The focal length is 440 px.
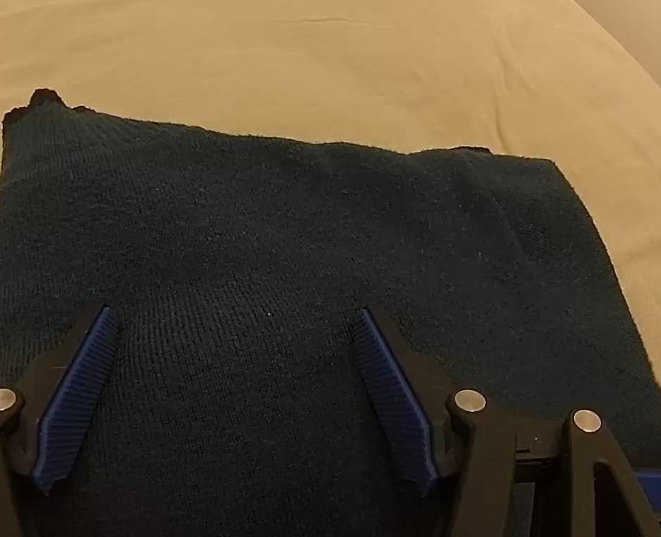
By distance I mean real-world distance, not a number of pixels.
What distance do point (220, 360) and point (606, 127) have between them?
381 millimetres

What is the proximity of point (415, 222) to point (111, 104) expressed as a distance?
0.531 ft

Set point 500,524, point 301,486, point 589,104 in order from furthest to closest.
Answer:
point 589,104 → point 301,486 → point 500,524

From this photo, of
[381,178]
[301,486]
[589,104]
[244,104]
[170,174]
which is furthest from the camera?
[589,104]

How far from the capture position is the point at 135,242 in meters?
0.119

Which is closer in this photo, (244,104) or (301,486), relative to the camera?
(301,486)

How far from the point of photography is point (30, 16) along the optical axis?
0.215 m

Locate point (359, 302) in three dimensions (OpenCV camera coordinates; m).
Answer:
(0.009, 0.010, 0.130)

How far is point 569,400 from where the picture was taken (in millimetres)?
135

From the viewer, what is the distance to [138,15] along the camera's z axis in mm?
241

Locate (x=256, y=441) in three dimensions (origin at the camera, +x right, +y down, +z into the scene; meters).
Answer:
(-0.016, 0.042, 0.098)

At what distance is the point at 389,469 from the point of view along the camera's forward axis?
103 mm

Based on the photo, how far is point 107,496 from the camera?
81mm

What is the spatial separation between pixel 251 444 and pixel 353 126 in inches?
7.14

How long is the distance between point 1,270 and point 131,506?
0.268ft

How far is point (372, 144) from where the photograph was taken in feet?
0.744

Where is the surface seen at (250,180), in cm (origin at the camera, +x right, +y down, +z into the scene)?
(-2.7, -3.0, 14.5)

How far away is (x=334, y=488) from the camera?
0.319 feet

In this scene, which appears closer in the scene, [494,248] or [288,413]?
[288,413]

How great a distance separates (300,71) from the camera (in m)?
0.247

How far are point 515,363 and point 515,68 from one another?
0.972 ft

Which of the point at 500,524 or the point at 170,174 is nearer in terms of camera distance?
the point at 500,524

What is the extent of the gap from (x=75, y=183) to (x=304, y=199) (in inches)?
3.04
